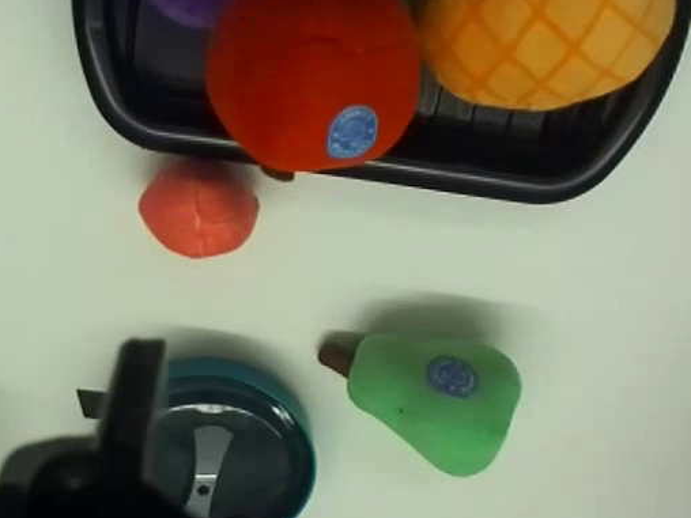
Camera-wise, pixel <372, 42> or pixel <210, 356>, which is closer?

Pixel <372, 42>

Of pixel <499, 135> and pixel <608, 375>, which one is farther from the camera?

Pixel <608, 375>

How far are pixel <499, 135> and pixel <210, 356> from each other?

18.6 cm

the depth at pixel <4, 388>?

52.4 cm

Estimate how far from the lens pixel <8, 193> is.

47.5 cm

